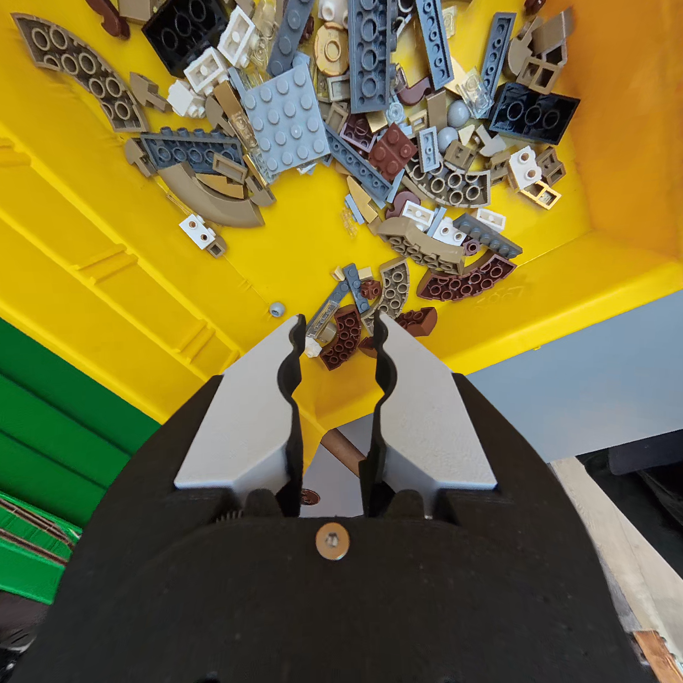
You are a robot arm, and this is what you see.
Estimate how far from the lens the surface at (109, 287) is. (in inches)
5
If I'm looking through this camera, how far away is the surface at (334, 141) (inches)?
5
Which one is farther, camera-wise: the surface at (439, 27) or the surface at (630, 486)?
surface at (630, 486)
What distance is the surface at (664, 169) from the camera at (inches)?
4
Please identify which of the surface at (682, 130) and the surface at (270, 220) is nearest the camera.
surface at (682, 130)
